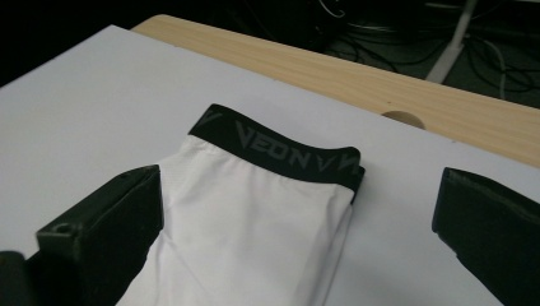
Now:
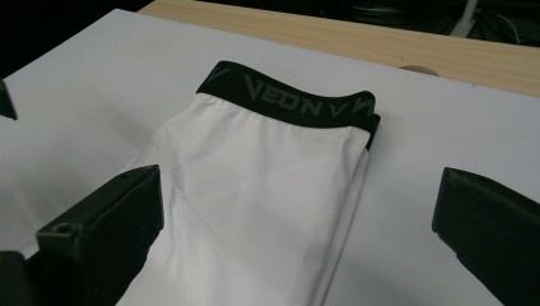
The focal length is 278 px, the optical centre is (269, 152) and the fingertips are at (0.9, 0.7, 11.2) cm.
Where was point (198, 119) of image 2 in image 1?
[188, 162]
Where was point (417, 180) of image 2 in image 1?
[400, 232]
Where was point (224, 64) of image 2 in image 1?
[217, 108]
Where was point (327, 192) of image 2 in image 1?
[311, 247]
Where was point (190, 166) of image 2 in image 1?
[179, 211]
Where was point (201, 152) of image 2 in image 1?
[191, 197]
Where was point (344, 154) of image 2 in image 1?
[328, 212]
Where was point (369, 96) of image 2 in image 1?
[355, 152]
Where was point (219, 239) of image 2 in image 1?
[205, 290]
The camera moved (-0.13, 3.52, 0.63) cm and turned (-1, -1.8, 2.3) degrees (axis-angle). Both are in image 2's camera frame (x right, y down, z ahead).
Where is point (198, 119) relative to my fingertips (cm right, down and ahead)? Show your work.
In image 1: (188, 162)
Lens distortion: small
With the camera's turn undone = (188, 162) rotated by (1, 1.8, -2.3) degrees = (198, 160)
Disparity in y = 160 − 119 = 41 px
Pixels from centre = 160 − 152 = 8 px
Depth = (focal length × move down − pixels from centre × move ahead) / disparity = (278 × 3.52 − 8 × 0.63) / 41 = (978.56 − 5.04) / 41 = 973.52 / 41 = 23.7 cm
Right of the camera = (x − centre x) × depth / focal length = (198 − 269) × 23.7 / 278 = -6.1 cm
Down from the camera = (y − centre y) × depth / focal length = (119 − 152) × 23.7 / 278 = -2.8 cm
Offset = (right, down, depth) − fingertips = (-6.1, -2.8, 23.7) − (0.9, 0.7, 11.2) = (-7.0, -3.5, 12.5) cm
Is that point where the fingertips would close? no
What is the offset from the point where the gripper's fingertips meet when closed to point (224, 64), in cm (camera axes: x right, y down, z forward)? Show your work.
In image 1: (217, 108)
Lens distortion: small
With the camera's turn undone = (217, 108) rotated by (1, 1.8, -2.3) degrees = (224, 105)
Disparity in y = 105 − 64 = 41 px
Pixels from centre = 105 − 152 = -47 px
Depth = (focal length × move down − pixels from centre × move ahead) / disparity = (278 × 3.52 − (-47) × 0.63) / 41 = (978.56 − (-29.61)) / 41 = 1008.17 / 41 = 24.6 cm
Right of the camera = (x − centre x) × depth / focal length = (224 − 269) × 24.6 / 278 = -4.0 cm
Down from the camera = (y − centre y) × depth / focal length = (64 − 152) × 24.6 / 278 = -7.8 cm
Offset = (right, down, depth) − fingertips = (-4.0, -7.8, 24.6) − (0.9, 0.7, 11.2) = (-4.9, -8.5, 13.4) cm
Is that point where the fingertips would close? no
